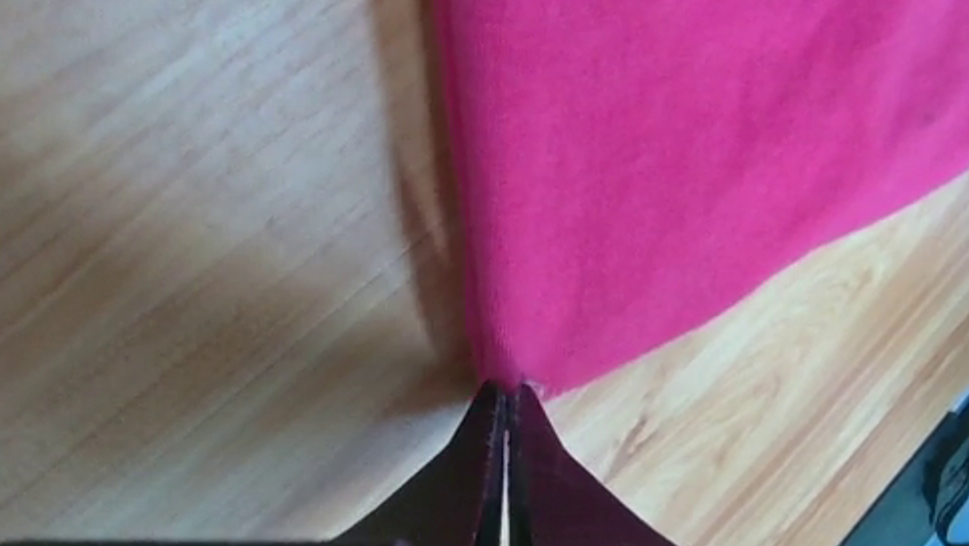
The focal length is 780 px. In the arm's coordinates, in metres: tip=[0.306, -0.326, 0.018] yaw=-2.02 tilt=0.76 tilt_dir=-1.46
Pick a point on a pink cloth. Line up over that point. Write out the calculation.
Pink cloth: pixel (730, 39)
Spot straight below the gripper: (490, 402)
Error right in the image ≈ 0.055 m
Error up in the image ≈ 0.063 m
Image right, in the arm's axes = (cos(yaw), sin(yaw)) = (cos(-2.02), sin(-2.02)) = (-0.434, -0.901)
Image up, in the arm's axes = (-sin(yaw), cos(yaw)) = (0.901, -0.434)
Move = error right * image right + error up * image up = 0.055 * (-0.434, -0.901) + 0.063 * (0.901, -0.434) = (0.033, -0.077) m
Goal = tip + move = (0.306, -0.326) + (0.033, -0.077) = (0.339, -0.403) m
Distance to move = sqrt(0.033^2 + (-0.077)^2) = 0.084 m
Already lined up (within 0.02 m)? 0.084 >= 0.02, so no
